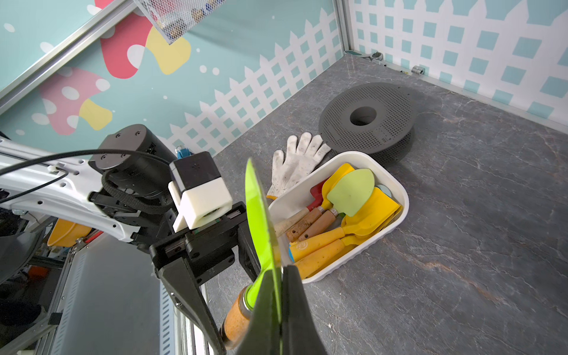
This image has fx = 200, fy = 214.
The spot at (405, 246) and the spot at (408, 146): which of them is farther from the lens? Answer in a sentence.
The spot at (408, 146) lies farther out.

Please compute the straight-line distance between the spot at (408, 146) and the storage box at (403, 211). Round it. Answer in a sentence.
I get 19cm.

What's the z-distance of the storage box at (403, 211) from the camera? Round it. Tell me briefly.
Looks like 31cm.

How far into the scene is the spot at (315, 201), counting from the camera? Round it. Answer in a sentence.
I'd estimate 43cm.

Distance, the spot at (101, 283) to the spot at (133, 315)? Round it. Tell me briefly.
Around 21cm, point to point.

